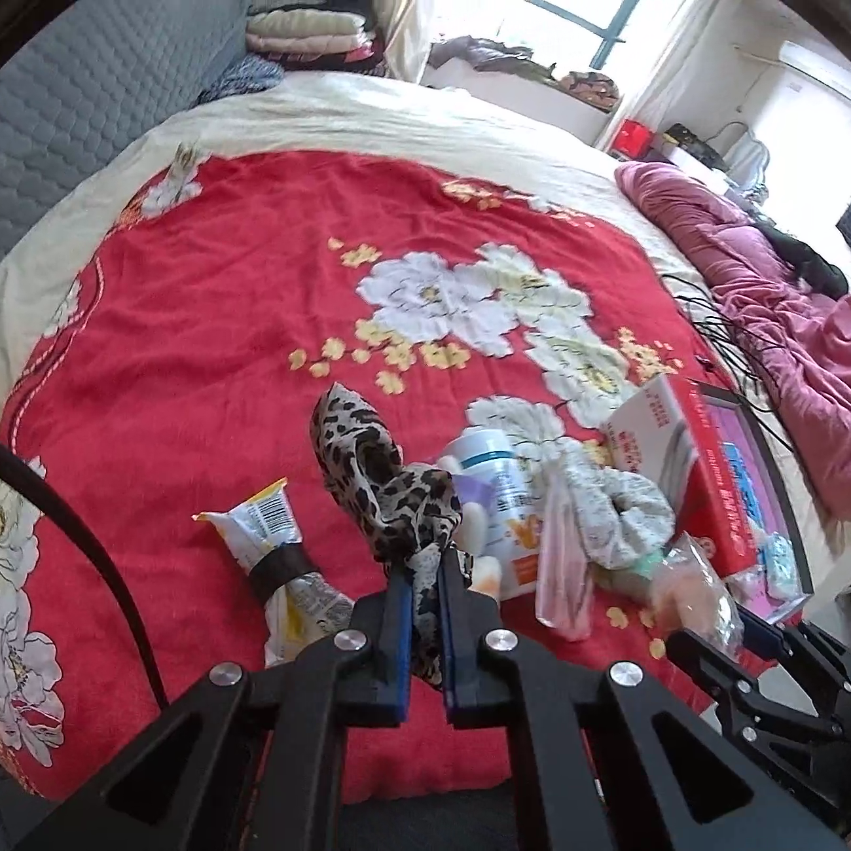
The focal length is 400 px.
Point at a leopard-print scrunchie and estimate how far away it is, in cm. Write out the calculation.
Location: (407, 509)
Edges: (369, 543), (458, 501)
Span in pixels = √((458 − 369)² + (543 − 501)²) = 98 px
Actual span ≈ 3.1 cm
Depth = focal length × actual span / span in pixels = 400 × 3.1 / 98 = 12.7 cm
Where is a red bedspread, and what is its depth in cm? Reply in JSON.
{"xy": [167, 391], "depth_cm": 25.2}
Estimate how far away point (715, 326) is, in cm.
63.5
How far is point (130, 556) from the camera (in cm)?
19.1
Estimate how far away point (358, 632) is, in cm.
8.1
